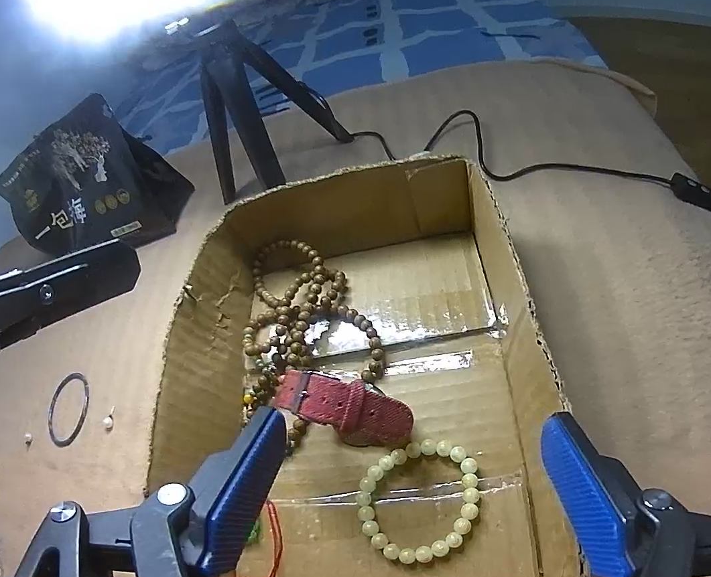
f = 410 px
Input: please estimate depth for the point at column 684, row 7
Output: 96.7 cm.
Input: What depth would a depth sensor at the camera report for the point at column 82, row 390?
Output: 30.6 cm.
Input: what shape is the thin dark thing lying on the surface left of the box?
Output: a round ring
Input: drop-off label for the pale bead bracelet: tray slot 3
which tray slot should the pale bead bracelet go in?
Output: slot 3
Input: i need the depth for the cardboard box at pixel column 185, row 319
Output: 22.3 cm.
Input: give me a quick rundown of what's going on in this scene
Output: an open cardboard box sits on a tan surface, holding some brown bead strands, a pale bead bracelet, a rolled-up red strap and a bit of red cord. a gripper with blue pads reaches in from the bottom of the view. around the box there's a black bag, a black tripod, a cable, and a thin ring with two small pearly pieces.
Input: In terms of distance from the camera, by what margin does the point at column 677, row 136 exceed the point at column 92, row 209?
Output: 33.8 cm.
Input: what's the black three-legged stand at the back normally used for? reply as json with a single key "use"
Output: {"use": "holding up a light, camera or similar device so it stays steady"}
